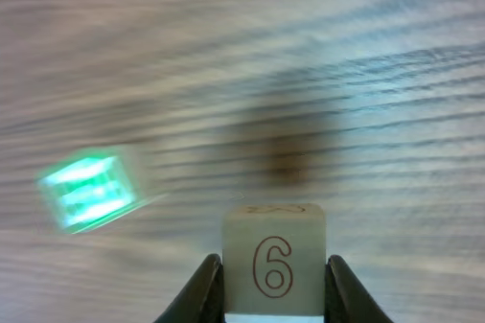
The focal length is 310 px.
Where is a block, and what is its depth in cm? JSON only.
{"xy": [273, 241], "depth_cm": 8.8}
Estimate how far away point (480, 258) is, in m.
0.145
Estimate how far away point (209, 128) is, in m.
0.154
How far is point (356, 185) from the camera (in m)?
0.148
